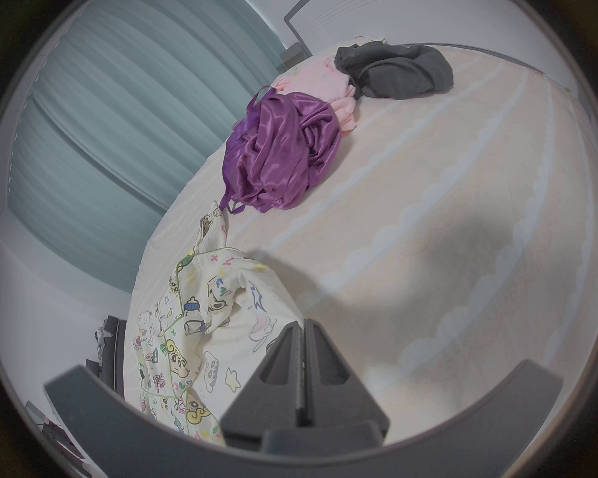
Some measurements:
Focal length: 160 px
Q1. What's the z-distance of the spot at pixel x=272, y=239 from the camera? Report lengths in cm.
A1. 18.7

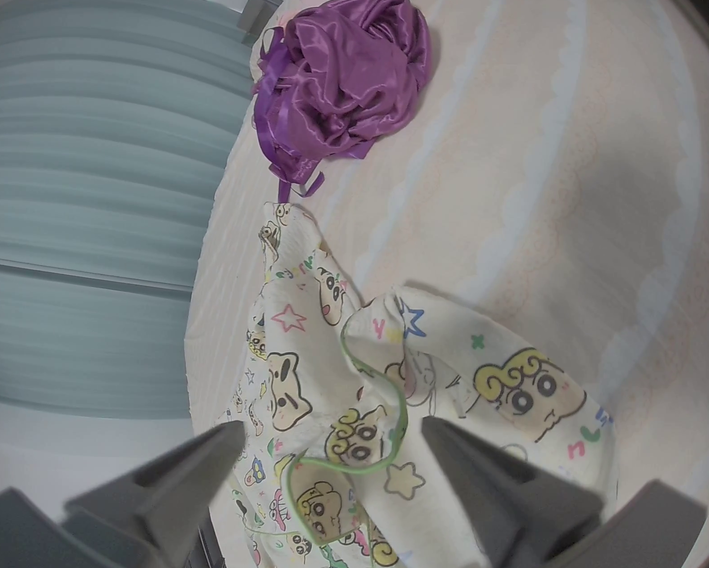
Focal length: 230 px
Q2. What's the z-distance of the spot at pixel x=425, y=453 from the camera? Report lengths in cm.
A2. 11.2

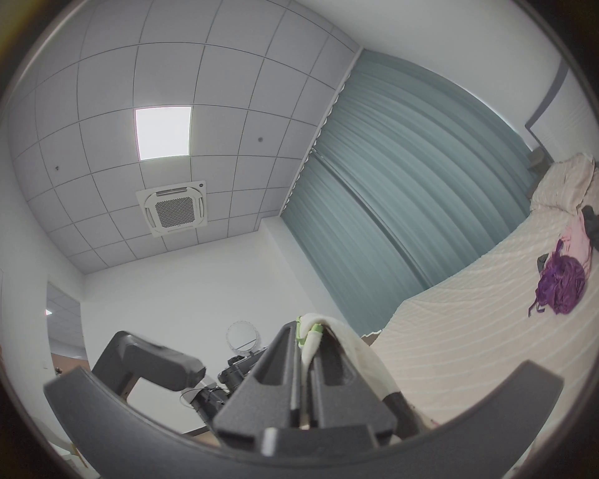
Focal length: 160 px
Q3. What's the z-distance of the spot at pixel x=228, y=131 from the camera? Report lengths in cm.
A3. 158.5

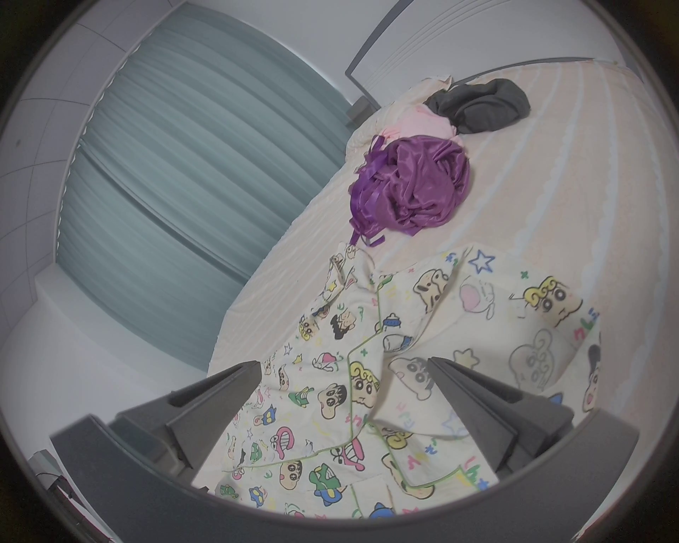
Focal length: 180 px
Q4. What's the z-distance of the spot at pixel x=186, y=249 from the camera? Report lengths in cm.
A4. 128.7

